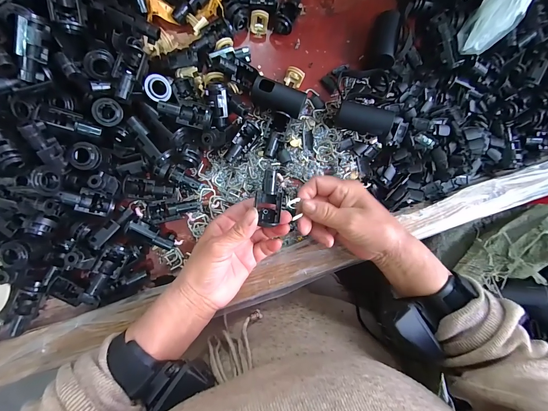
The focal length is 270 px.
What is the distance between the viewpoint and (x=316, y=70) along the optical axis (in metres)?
0.340

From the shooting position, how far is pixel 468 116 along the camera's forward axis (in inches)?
13.34

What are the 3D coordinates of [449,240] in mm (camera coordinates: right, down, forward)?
(263, 52, 412)

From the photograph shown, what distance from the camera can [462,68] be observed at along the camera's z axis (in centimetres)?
32.5

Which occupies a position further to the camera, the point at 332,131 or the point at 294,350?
the point at 332,131

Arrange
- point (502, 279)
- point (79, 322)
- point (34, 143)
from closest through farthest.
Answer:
point (34, 143) < point (79, 322) < point (502, 279)

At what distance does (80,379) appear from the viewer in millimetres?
214

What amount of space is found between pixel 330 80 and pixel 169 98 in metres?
0.197

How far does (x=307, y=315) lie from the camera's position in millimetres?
335

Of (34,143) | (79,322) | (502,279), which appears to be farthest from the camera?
(502,279)

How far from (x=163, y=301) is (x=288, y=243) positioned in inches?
5.90

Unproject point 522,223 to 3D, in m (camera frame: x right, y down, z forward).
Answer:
(0.331, 0.024, 0.368)

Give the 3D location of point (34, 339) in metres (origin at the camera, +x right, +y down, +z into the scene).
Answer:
(-0.252, 0.140, 0.277)

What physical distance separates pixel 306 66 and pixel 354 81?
0.063 m

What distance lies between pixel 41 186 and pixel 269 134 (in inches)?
8.83

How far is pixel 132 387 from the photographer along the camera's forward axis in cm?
21.5

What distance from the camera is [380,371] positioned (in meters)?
0.207

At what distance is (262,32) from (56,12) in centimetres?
21.0

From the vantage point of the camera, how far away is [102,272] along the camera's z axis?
0.273m

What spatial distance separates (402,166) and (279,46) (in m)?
0.216

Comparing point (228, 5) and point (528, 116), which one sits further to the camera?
point (528, 116)

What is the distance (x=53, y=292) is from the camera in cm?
28.2

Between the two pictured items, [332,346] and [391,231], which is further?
[332,346]
